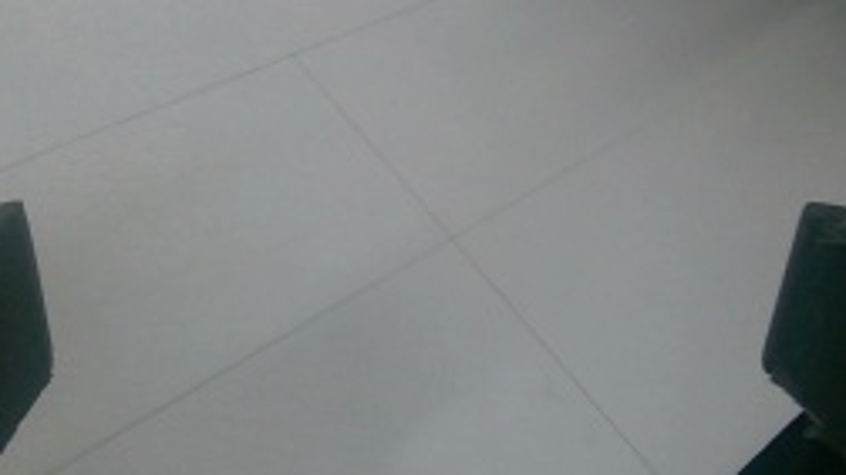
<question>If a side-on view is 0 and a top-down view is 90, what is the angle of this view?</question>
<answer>54 degrees</answer>
